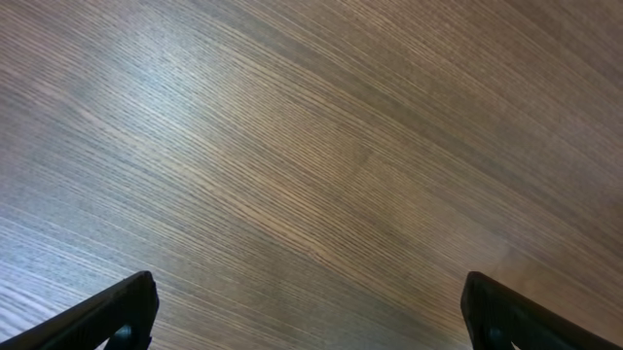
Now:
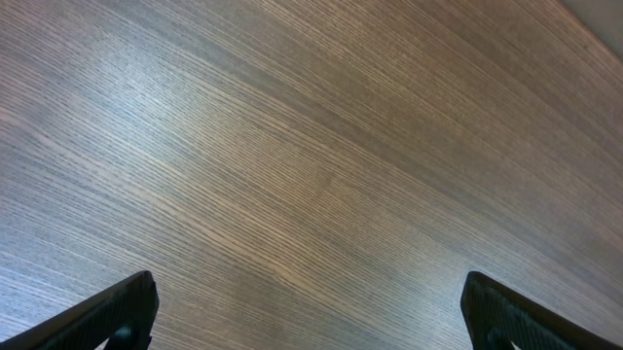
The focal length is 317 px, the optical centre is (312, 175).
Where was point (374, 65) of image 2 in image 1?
[415, 36]
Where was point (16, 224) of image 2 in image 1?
[62, 196]
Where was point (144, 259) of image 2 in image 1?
[182, 233]
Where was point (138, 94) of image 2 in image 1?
[174, 68]
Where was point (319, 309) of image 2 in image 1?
[354, 288]
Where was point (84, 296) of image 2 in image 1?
[125, 268]
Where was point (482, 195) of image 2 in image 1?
[526, 175]
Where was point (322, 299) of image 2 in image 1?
[357, 278]
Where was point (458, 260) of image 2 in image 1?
[497, 242]
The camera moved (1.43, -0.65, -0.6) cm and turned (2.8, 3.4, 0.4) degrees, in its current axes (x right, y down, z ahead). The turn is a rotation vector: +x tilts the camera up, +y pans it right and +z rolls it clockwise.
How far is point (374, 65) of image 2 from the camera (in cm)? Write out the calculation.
Match in image 1: (415, 36)
Lens distortion: small
Corrected for the turn = (415, 36) rotated by (-2.8, -3.4, -0.4) degrees = (392, 56)
Disparity in x = 392 - 374 = 18 px
Pixels from centre = 392 - 312 = 80 px
Depth = (focal length * move right - pixels from centre * move ahead) / disparity = (317 * 1.43 - 80 * (-0.6)) / 18 = (453.31 - (-48)) / 18 = 501.31 / 18 = 27.9 cm
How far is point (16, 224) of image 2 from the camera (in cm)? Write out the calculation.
Match in image 1: (62, 196)
Lens distortion: small
Corrected for the turn = (62, 196) rotated by (-2.8, -3.4, -0.4) degrees = (29, 215)
Disparity in x = 29 - 16 = 13 px
Pixels from centre = 29 - 312 = -283 px
Depth = (focal length * move right - pixels from centre * move ahead) / disparity = (317 * 1.43 - (-283) * (-0.6)) / 13 = (453.31 - 169.8) / 13 = 283.51 / 13 = 21.8 cm
